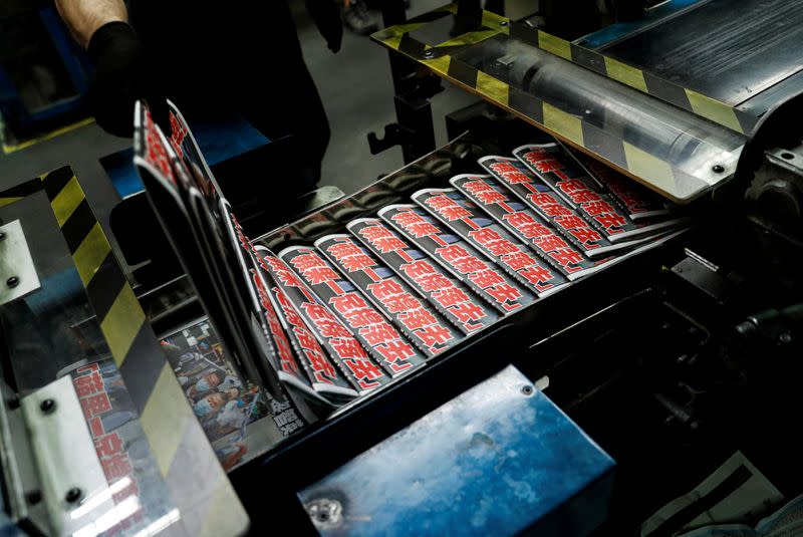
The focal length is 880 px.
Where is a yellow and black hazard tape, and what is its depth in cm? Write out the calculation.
Location: (544, 109)
Edge pixels: (387, 28), (731, 170)
Span in pixels = sqrt((731 - 387)**2 + (170 - 28)**2) = 372 px
Real span ~ 61.8 cm
Depth = focal length * real span / span in pixels = 880 * 61.8 / 372 = 146.2 cm
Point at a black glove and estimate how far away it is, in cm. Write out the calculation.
Location: (122, 80)
Edge pixels: (108, 23), (132, 131)
Span in pixels = sqrt((132 - 108)**2 + (131 - 23)**2) = 111 px
Real span ~ 17.8 cm
Depth = focal length * real span / span in pixels = 880 * 17.8 / 111 = 141.1 cm
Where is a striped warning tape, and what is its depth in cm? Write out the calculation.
Location: (636, 78)
Edge pixels: (510, 26), (753, 126)
Span in pixels = sqrt((753 - 510)**2 + (126 - 26)**2) = 263 px
Real span ~ 44.4 cm
Depth = focal length * real span / span in pixels = 880 * 44.4 / 263 = 148.6 cm
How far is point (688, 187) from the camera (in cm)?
126.5
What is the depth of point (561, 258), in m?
1.37
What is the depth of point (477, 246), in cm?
141.4
